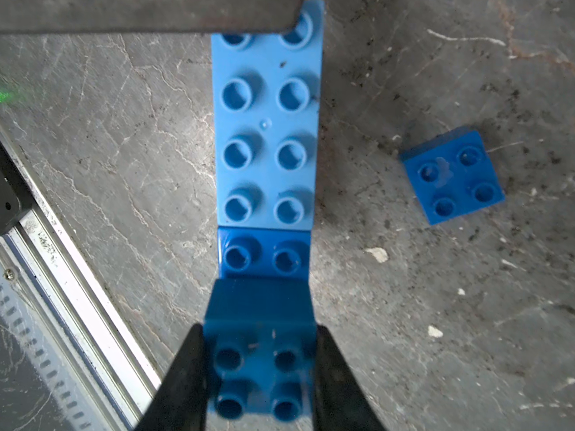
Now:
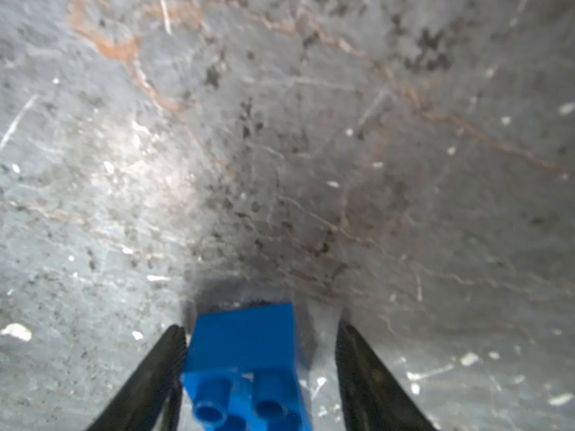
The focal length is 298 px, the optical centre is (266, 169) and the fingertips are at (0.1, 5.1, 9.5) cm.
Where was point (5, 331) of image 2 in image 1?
[370, 250]
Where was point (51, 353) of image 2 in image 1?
[388, 277]
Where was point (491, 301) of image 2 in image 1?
out of view
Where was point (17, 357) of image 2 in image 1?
[361, 269]
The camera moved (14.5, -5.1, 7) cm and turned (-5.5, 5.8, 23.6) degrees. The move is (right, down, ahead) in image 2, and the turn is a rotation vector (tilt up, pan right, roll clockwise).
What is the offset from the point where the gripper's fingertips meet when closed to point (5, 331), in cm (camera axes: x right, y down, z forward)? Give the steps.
Match in image 1: (370, 250)
Lens distortion: small
With the camera's turn undone = (370, 250) rotated by (5.5, -5.8, -23.6) degrees = (353, 179)
Parallax in x = 353 − 5 = 348 px
Pixels from centre = 353 − 266 = 87 px
Depth = (focal length × move right − pixels from centre × move ahead) ÷ parallax = (298 × 14.5 − 87 × 7) ÷ 348 = (4321 − 609) ÷ 348 = 3712 ÷ 348 = 10.7 cm
Right of the camera ≈ -9.4 cm
Down from the camera ≈ 5.5 cm
From the fingertips = (right, down, depth) − fingertips = (-9.4, 5.5, 10.7) − (0.1, 5.1, 9.5) = (-9.5, 0.4, 1.2) cm
Between the fingers? no
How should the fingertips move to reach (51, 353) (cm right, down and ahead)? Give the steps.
Match in image 1: (388, 277)
Lens distortion: small
With the camera's turn undone = (388, 277) rotated by (5.5, -5.8, -23.6) degrees = (378, 195)
Parallax in x = 378 − 51 = 327 px
Pixels from centre = 378 − 266 = 112 px
Depth = (focal length × move right − pixels from centre × move ahead) ÷ parallax = (298 × 14.5 − 112 × 7) ÷ 327 = (4321 − 784) ÷ 327 = 3537 ÷ 327 = 10.8 cm
Right of the camera ≈ -7.8 cm
Down from the camera ≈ 6.3 cm
From the fingertips = (right, down, depth) − fingertips = (-7.8, 6.3, 10.8) − (0.1, 5.1, 9.5) = (-7.9, 1.2, 1.3) cm
Between the fingers? no
